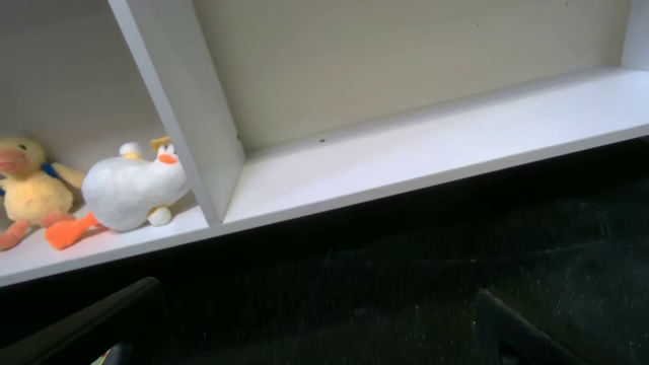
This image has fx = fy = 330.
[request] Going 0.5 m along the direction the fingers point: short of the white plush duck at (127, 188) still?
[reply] no
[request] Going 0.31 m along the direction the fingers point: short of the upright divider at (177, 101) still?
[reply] no
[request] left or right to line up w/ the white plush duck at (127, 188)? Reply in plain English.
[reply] Measured against the claw, the white plush duck at (127, 188) lies left.
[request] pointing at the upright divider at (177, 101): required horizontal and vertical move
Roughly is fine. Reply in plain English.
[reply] The horizontal and vertical correction to target the upright divider at (177, 101) is 0.13 m to the left and 0.00 m up.
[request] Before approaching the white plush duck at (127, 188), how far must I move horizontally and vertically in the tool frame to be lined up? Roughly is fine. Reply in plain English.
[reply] In gripper coordinates, pointing the fingers straight at the white plush duck at (127, 188) calls for a shift of 0.19 m to the left and 0.08 m down.
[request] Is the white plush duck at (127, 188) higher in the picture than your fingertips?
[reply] Yes.
